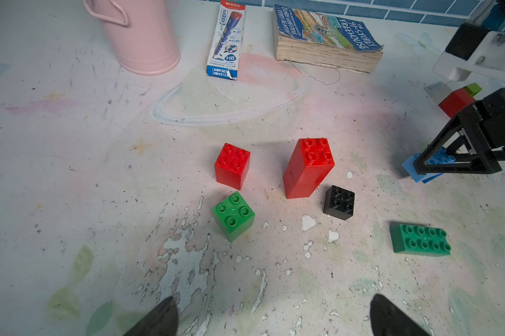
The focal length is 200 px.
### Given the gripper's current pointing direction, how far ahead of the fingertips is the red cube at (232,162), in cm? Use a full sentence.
Moving straight along its axis, the tool tip reaches the level of the red cube at (232,162) after 14.8 centimeters.

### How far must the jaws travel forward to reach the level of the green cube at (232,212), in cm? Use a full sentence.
Measured along the approach axis, the fingertips are short of the green cube at (232,212) by 10.5 centimeters.

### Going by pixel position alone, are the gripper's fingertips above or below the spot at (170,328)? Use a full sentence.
In the shot, the gripper's fingertips are above the spot at (170,328).

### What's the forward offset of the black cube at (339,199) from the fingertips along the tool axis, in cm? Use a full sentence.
For the fingertips to be even with the black cube at (339,199), the arm must advance 14.9 centimeters.

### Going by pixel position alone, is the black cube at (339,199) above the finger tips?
Yep.

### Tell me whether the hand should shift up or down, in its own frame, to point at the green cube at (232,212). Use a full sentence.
In the gripper's frame, the vertical direction toward the green cube at (232,212) is down.

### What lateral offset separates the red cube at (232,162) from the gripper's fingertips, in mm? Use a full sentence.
Measured sideways from the fingers, the position of the red cube at (232,162) is 47 millimeters left.

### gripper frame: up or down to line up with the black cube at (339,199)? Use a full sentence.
In the end effector's frame, the vertical direction toward the black cube at (339,199) is down.

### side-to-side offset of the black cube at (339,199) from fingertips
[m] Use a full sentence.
With respect to the gripper tips, the lateral displacement of the black cube at (339,199) is 0.081 meters right.

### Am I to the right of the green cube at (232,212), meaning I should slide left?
yep

